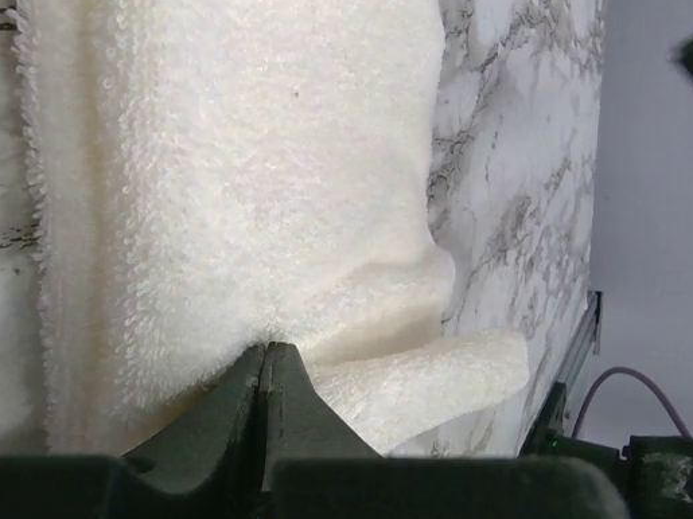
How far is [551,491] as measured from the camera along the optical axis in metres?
0.03

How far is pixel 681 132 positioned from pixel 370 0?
2.012 feet

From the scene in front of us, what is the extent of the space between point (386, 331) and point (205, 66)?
0.10m

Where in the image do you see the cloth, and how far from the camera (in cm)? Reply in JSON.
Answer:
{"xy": [257, 155], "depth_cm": 13.0}

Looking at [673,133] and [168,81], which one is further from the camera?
[673,133]

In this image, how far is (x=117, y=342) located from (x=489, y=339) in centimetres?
13.1

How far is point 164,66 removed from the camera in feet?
0.34

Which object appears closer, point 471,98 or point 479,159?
point 471,98

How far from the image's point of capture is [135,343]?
104 millimetres

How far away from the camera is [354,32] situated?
6.21 inches

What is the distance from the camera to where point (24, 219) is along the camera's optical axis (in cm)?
9.6

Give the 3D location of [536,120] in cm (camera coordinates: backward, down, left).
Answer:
(-41.0, -9.4, -12.7)

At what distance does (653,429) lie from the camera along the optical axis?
801 mm

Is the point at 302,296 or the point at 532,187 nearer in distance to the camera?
the point at 302,296

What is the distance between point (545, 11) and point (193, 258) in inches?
14.49

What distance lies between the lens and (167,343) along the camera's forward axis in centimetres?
11.1

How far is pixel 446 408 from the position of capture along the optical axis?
18.0cm

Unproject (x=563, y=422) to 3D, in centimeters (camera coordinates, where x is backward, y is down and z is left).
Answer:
(-60.5, 16.7, -21.9)
